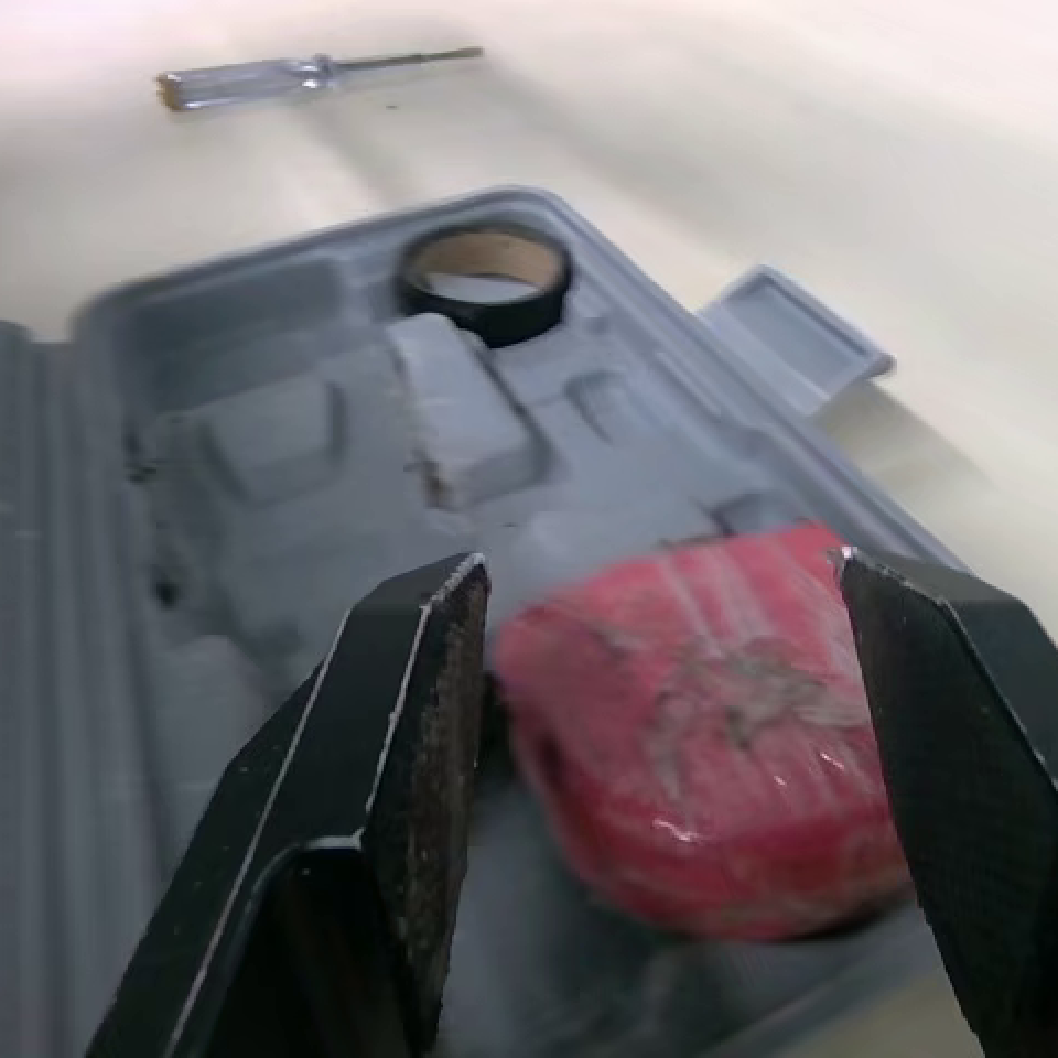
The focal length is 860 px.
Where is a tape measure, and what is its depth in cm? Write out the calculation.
Position in the image: (702, 730)
Endpoints: (657, 555), (735, 937)
Apparent size = √((735 − 657)² + (937 − 555)²) = 390 px
Physical size ≈ 5.2 cm
Distance from the camera = focal length × physical size / apparent size = 860 × 5.2 / 390 = 11.5 cm
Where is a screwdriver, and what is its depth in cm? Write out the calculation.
Position in the image: (318, 73)
Endpoints: (160, 93), (481, 56)
Apparent size = √((481 − 160)² + (93 − 56)²) = 323 px
Physical size ≈ 12.7 cm
Distance from the camera = focal length × physical size / apparent size = 860 × 12.7 / 323 = 33.8 cm
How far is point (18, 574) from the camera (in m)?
0.14
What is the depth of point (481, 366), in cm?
17.7
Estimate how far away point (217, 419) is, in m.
0.18
